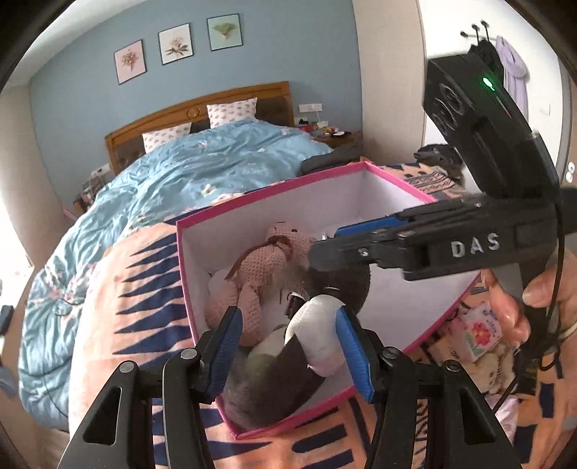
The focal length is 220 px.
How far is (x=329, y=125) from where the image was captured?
1989mm

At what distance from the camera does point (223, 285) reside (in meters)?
0.238

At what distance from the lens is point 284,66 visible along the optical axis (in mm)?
1481

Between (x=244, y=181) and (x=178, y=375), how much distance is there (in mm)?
763

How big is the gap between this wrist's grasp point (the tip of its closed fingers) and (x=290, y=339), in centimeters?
1.7

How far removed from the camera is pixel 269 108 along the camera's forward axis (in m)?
1.634

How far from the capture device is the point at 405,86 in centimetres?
129.8

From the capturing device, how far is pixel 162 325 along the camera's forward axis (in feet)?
0.831

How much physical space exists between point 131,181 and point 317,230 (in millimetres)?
1392

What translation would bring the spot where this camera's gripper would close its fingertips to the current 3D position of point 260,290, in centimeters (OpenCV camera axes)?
(-3.3, 0.5, 11.1)

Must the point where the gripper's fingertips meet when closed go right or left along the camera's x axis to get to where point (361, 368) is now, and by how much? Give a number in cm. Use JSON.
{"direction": "right", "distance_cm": 2.7}

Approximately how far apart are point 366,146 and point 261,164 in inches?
70.48

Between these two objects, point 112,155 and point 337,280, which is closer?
point 337,280

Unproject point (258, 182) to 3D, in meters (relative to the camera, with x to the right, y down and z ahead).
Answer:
(-0.108, -0.247, 0.736)

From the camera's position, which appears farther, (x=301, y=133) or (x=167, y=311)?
(x=301, y=133)

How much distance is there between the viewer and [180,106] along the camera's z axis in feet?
4.623

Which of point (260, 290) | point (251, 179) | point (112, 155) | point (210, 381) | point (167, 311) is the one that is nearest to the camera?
point (210, 381)

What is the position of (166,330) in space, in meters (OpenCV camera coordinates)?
(-0.163, 0.100, 0.248)

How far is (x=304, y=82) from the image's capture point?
1.630 meters

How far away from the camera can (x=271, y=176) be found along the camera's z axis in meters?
0.822

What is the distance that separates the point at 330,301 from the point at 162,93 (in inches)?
84.96

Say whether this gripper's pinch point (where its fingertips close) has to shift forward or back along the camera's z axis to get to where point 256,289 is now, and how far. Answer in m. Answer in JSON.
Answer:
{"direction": "forward", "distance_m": 0.108}

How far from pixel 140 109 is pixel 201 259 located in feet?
6.634

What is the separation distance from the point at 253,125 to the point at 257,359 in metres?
1.633

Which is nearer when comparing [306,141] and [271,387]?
[271,387]

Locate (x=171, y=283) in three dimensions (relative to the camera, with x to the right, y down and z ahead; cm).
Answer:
(-18.6, 4.6, 31.0)

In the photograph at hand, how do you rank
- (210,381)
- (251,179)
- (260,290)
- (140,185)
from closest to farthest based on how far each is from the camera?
(210,381) < (260,290) < (251,179) < (140,185)
